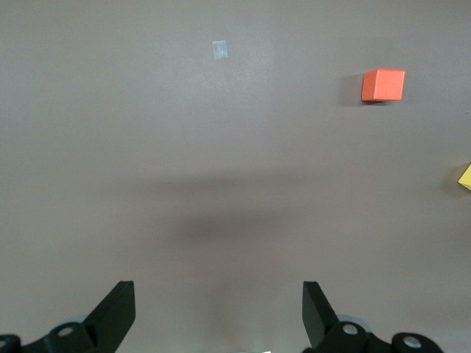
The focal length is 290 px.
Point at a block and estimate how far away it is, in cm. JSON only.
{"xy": [383, 84], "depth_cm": 47.7}
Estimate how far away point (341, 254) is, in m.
0.598
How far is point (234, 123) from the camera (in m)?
0.530
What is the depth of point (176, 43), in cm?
49.5
